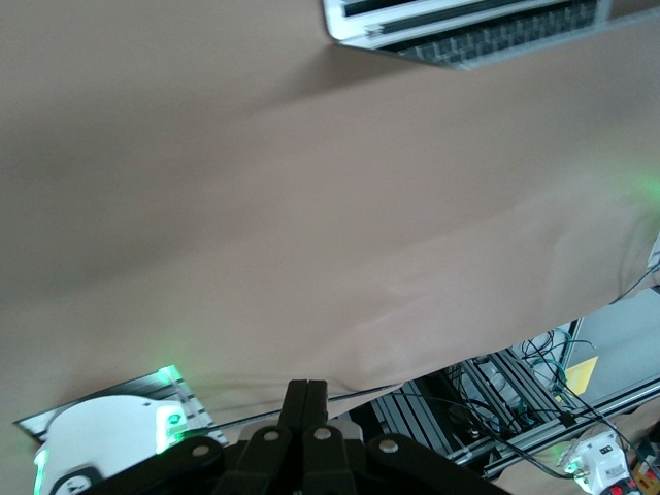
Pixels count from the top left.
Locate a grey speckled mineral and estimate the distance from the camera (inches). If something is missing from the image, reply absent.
absent

What is the distance between the camera and the spot at pixel (221, 33)? Use a full sentence.
The camera is separated from the spot at pixel (221, 33) by 12.9 in.

